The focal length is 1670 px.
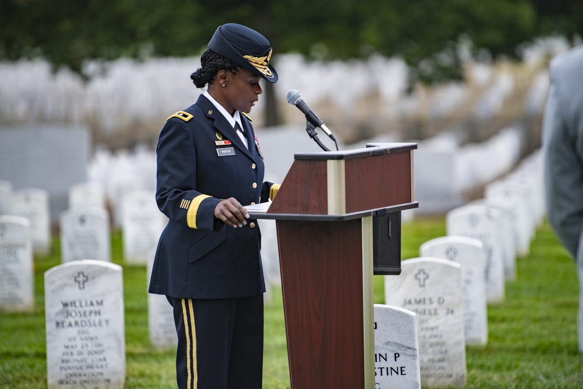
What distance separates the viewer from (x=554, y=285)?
1953 centimetres

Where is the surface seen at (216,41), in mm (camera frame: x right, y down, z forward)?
(-325, -666, 7270)

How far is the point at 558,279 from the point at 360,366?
1360 cm

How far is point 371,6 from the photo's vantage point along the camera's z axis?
142 feet

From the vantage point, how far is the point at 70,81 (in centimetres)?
5144

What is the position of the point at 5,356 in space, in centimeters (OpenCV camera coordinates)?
(-240, 136, 1405)

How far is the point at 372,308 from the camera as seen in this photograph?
7039 millimetres

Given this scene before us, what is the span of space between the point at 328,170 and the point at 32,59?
37679mm

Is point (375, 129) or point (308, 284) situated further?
point (375, 129)

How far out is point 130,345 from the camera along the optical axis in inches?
583

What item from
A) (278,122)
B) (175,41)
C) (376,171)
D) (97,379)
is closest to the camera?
(376,171)

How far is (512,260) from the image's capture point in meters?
20.6

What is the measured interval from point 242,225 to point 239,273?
0.35 m

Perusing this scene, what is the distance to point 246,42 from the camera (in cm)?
719

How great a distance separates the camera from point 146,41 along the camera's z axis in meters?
41.8

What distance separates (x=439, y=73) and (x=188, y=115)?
3732cm

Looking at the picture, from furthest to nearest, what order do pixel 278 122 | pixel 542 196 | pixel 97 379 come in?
pixel 278 122 > pixel 542 196 > pixel 97 379

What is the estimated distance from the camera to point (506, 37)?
148ft

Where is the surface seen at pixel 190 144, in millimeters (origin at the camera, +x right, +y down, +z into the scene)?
(-435, -217, 7238)

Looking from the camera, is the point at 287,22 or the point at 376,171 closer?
the point at 376,171

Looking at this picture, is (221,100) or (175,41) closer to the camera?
(221,100)

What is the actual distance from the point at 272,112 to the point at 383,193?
39.5m

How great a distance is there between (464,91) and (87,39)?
25886 millimetres
